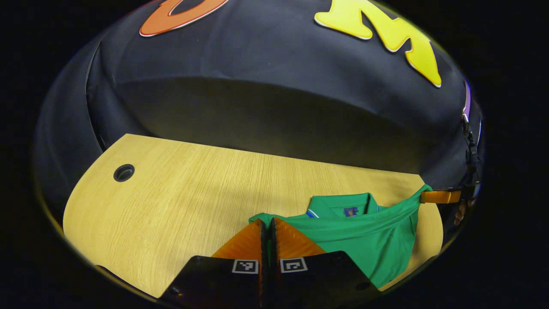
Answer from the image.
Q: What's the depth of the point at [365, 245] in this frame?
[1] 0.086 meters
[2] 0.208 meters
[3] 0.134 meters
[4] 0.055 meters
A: 3
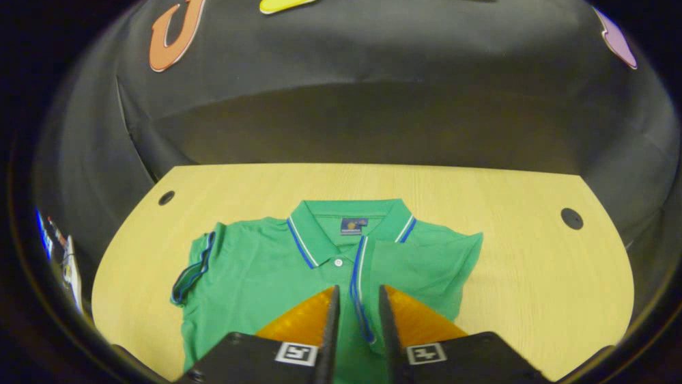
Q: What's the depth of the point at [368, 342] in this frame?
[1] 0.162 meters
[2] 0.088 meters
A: 1
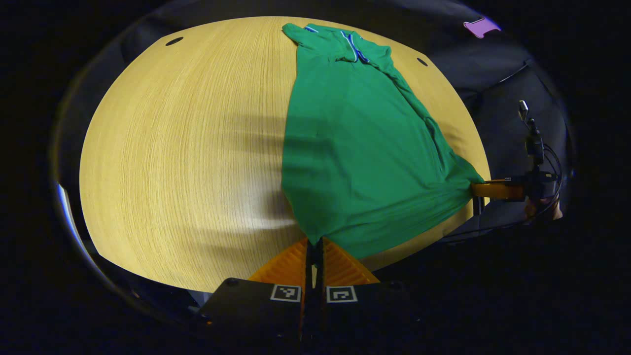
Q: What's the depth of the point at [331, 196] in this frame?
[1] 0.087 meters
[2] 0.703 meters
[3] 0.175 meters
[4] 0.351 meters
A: 3
